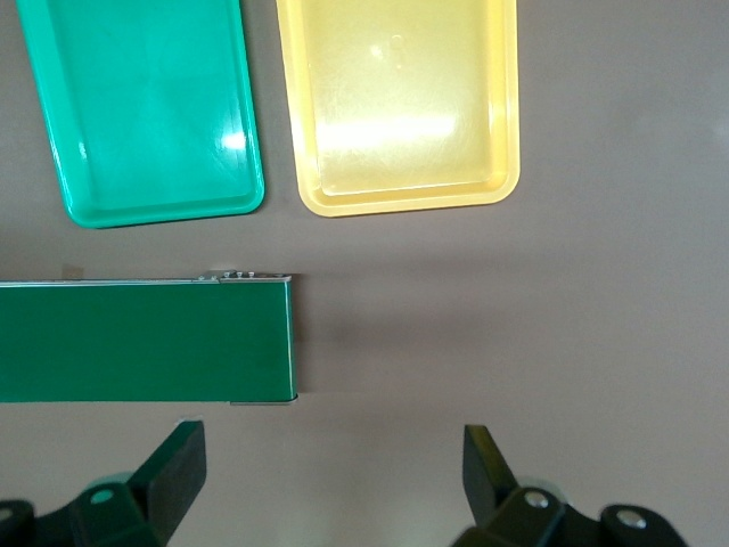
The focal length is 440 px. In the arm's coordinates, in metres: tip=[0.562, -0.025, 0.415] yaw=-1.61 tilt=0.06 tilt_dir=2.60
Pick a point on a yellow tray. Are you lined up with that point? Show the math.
Yellow tray: at (398, 201)
Going straight down, the gripper lands at: (364, 267)
Gap right in the picture ≈ 0.043 m
Gap up in the picture ≈ 0.085 m
Picture right, in the arm's axes = (cos(yaw), sin(yaw)) = (cos(-1.61), sin(-1.61)) = (-0.039, -0.999)
Picture up, in the arm's axes = (-sin(yaw), cos(yaw)) = (0.999, -0.039)
Move = gap right · picture right + gap up · picture up = 0.043 · (-0.039, -0.999) + 0.085 · (0.999, -0.039) = (0.083, -0.046) m
Target = tip + move = (0.562, -0.025) + (0.083, -0.046) = (0.645, -0.071) m
Distance to move = √(0.083² + (-0.046)²) = 0.095 m
Lined up (within 0.02 m)? 0.095 ≥ 0.02, so no
